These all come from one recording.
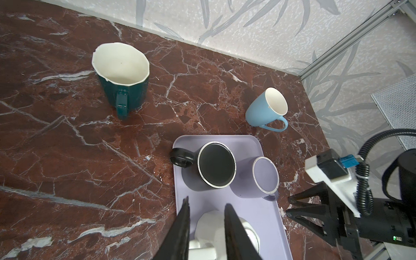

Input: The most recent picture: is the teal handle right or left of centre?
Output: left
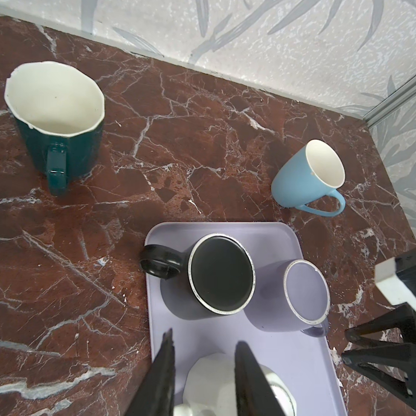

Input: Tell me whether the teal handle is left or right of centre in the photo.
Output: left
